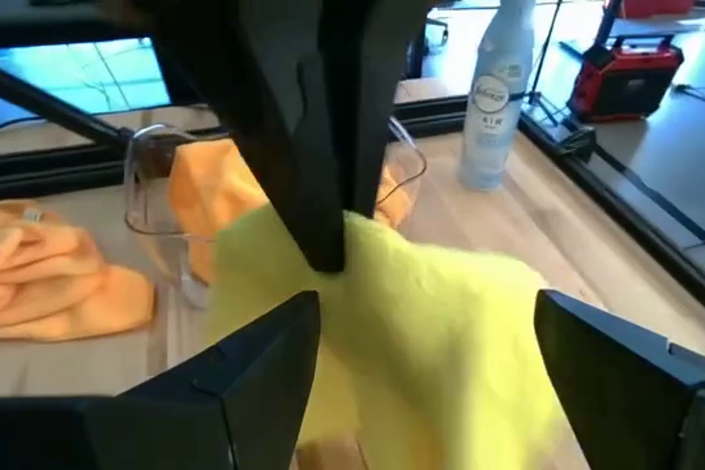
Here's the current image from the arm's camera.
Operator: How far laterally do the gripper fingers have to travel to be aligned with the hanging towel at pixel 398,313? Give it in m. Use a full sentence.
Robot: Taken left-right from the claw, the hanging towel at pixel 398,313 is located 0.009 metres to the left.
Operator: How far off is the hanging towel at pixel 398,313 from whoever took this picture? Give it in m. Use a full sentence.
Robot: The photo places the hanging towel at pixel 398,313 at a depth of 0.108 metres.
